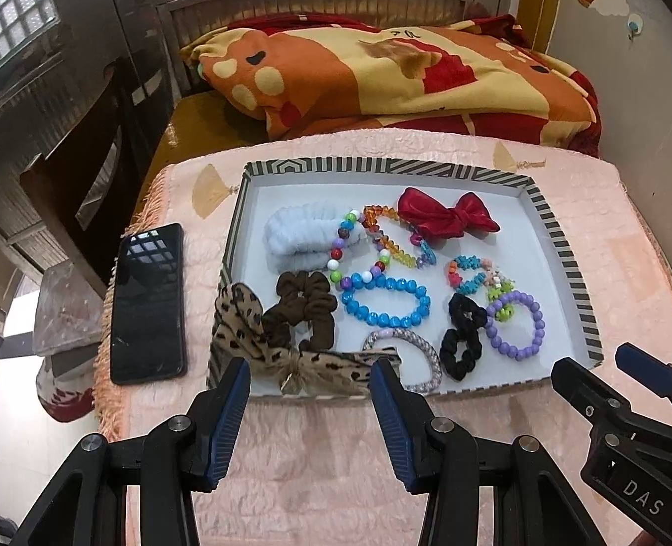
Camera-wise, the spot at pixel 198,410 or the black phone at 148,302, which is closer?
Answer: The spot at pixel 198,410 is nearer.
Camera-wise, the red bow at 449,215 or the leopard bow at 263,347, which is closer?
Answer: The leopard bow is nearer.
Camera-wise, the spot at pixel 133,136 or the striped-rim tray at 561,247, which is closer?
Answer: The striped-rim tray at 561,247 is nearer.
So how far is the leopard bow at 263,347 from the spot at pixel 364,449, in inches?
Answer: ~4.0 in
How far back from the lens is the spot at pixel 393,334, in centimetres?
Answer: Roughly 23.0 cm from the viewpoint.
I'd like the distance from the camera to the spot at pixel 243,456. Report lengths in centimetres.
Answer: Approximately 18.4 cm.
